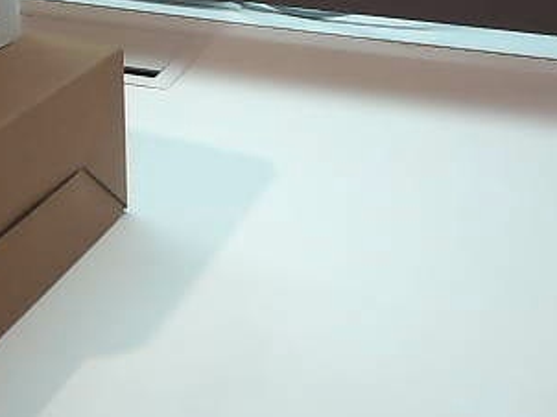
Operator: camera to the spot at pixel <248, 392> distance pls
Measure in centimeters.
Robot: 32.8 centimeters
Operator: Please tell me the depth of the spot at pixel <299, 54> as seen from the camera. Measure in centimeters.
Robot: 65.0 centimeters
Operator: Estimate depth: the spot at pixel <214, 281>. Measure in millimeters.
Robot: 388 millimeters
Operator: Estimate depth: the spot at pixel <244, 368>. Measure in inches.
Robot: 13.4 inches
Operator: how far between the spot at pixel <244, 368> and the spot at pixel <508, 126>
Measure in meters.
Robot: 0.293 meters
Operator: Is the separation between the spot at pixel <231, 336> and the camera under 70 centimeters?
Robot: Yes
